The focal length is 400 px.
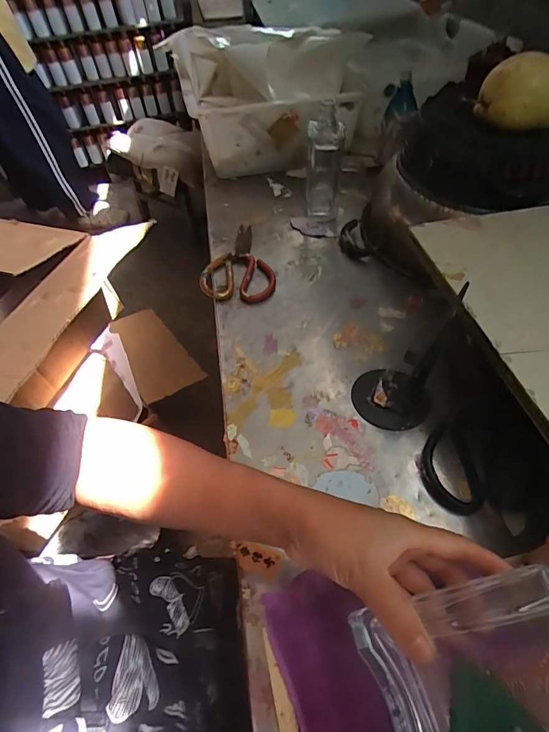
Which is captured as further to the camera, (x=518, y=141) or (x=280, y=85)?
(x=280, y=85)

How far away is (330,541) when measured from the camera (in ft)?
0.856

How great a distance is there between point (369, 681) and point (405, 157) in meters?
0.677

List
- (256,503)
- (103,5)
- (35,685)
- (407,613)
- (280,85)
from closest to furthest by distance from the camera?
(35,685)
(407,613)
(256,503)
(280,85)
(103,5)

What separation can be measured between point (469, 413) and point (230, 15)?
1747 mm

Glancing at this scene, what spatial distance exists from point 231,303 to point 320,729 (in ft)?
1.601

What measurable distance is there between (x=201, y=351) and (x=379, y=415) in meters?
1.021

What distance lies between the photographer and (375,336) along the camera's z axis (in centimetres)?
56.4

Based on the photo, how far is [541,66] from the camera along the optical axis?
469mm

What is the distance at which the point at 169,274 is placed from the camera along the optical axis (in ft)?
4.534

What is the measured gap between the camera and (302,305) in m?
0.616

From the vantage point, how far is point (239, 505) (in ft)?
0.975

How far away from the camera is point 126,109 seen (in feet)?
5.733

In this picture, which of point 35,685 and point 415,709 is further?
point 415,709

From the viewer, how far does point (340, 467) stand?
0.440 metres

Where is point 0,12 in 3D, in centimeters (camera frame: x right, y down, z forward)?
(-87.6, -112.8, 128.1)

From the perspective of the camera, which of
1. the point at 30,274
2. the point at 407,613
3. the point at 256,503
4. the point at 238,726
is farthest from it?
the point at 30,274

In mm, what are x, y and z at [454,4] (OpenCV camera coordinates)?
(399, -804, 892)

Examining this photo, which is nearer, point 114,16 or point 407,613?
point 407,613

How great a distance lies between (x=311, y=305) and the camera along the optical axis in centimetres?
61.7

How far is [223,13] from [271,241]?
1378 mm

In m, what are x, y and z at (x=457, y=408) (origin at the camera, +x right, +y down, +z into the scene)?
(0.212, 0.049, 0.464)

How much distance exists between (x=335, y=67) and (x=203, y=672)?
103.9 centimetres
